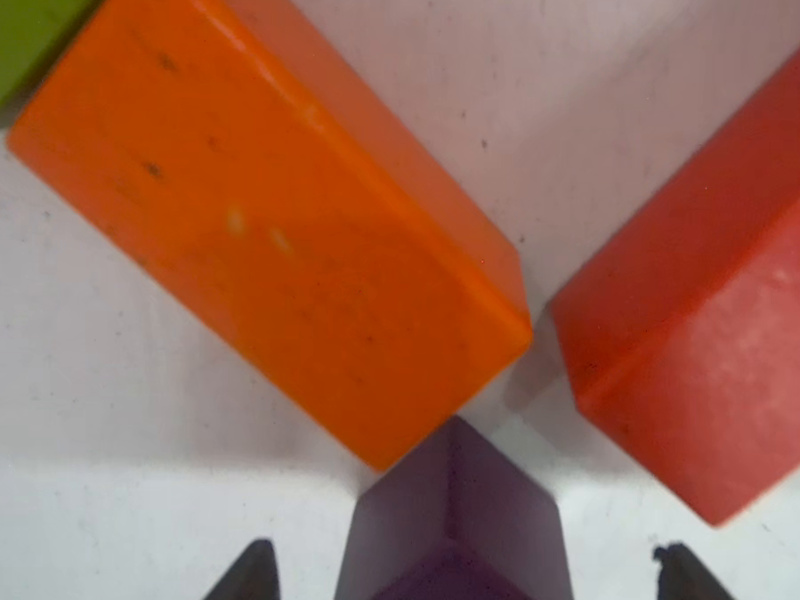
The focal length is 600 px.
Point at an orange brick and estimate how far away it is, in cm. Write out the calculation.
Position in the image: (203, 125)
Endpoints: (91, 20), (490, 378)
Apparent size = sqrt((490 - 91)**2 + (378 - 20)**2) = 536 px
Real size ~ 5.9 cm
Distance from the camera = focal length * real size / apparent size = 600 * 5.9 / 536 = 6.6 cm
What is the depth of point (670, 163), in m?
0.096
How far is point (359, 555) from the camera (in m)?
0.098
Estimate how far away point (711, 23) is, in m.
0.089
